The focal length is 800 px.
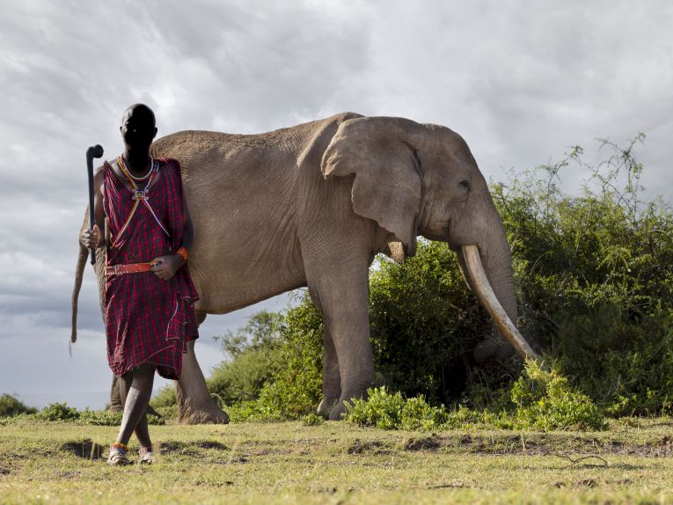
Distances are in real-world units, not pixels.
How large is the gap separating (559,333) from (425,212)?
8.17 ft

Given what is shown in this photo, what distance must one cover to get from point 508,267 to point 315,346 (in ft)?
10.9

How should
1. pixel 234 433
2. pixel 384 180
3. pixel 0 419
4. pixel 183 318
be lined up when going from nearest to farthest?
pixel 183 318, pixel 234 433, pixel 384 180, pixel 0 419

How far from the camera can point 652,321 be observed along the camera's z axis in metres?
10.4

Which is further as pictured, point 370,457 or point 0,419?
point 0,419

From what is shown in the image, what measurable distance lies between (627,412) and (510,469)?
4903 mm

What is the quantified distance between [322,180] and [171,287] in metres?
4.68

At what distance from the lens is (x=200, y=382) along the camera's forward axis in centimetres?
1005

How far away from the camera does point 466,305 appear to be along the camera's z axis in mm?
11514

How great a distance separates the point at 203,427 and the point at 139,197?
4.05 metres

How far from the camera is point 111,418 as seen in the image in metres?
10.1

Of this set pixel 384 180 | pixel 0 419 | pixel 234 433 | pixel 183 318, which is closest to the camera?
pixel 183 318

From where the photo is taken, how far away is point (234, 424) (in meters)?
9.58

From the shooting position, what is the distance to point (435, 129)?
1040 centimetres

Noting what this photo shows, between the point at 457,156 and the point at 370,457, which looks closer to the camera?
the point at 370,457

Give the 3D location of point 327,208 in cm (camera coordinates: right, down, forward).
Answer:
(-11, -56, 999)

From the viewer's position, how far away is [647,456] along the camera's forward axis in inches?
238

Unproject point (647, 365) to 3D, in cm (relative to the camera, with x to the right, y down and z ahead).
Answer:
(387, 141, 980)

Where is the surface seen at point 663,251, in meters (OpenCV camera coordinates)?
(5.08, -0.02, 12.22)

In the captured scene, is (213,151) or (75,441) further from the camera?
(213,151)

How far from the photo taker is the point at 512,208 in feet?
42.2

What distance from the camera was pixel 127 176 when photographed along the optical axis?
568cm

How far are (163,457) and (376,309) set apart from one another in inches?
246
